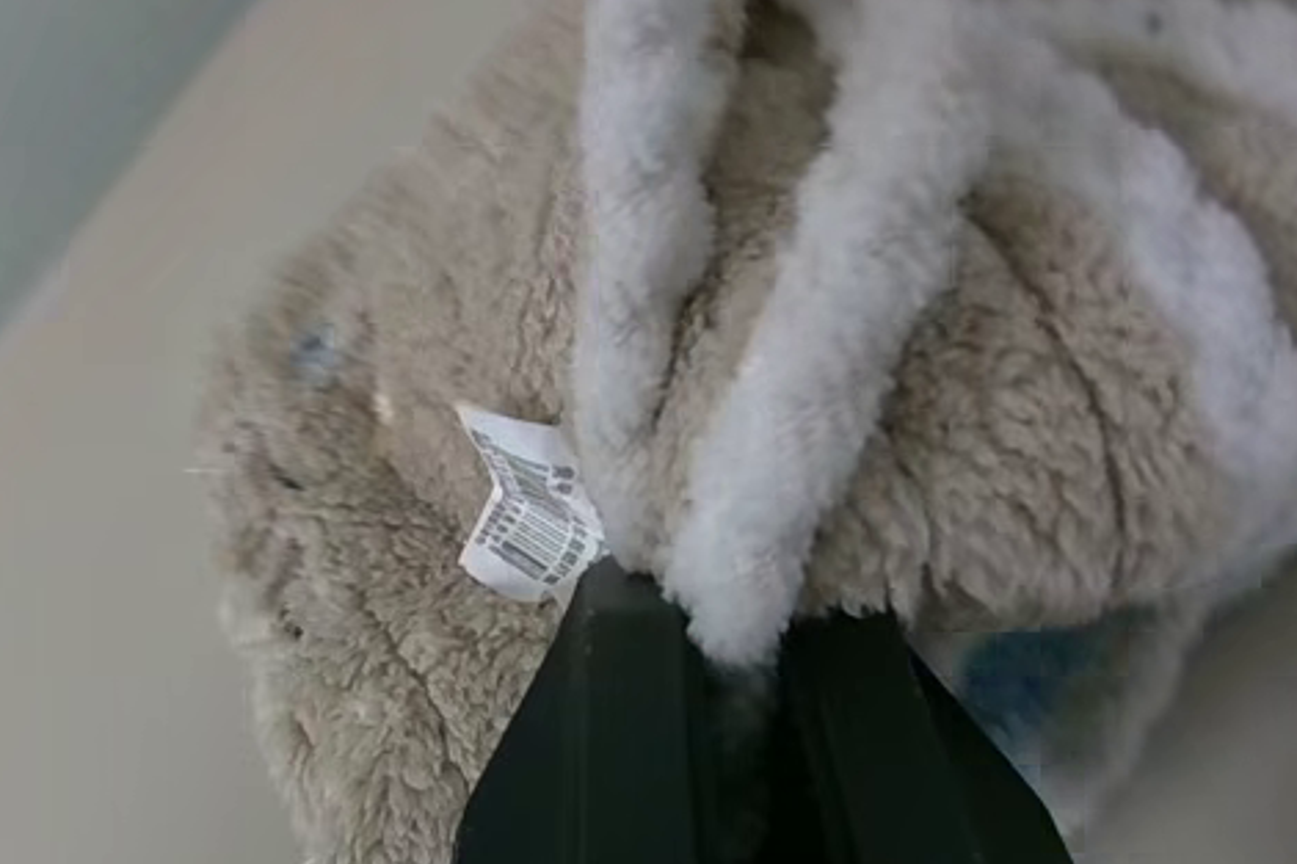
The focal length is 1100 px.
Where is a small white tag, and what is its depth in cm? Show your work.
Position in the image: (533, 539)
Opposite edges: (530, 422), (533, 599)
Apparent size = sqrt((533 - 530)^2 + (599 - 422)^2) = 177 px
Actual size ≈ 1.8 cm
Depth = focal length * actual size / apparent size = 1100 * 1.8 / 177 = 11.2 cm
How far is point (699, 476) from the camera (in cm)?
7.3
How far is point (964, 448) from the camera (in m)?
0.076
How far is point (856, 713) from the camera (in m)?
0.066
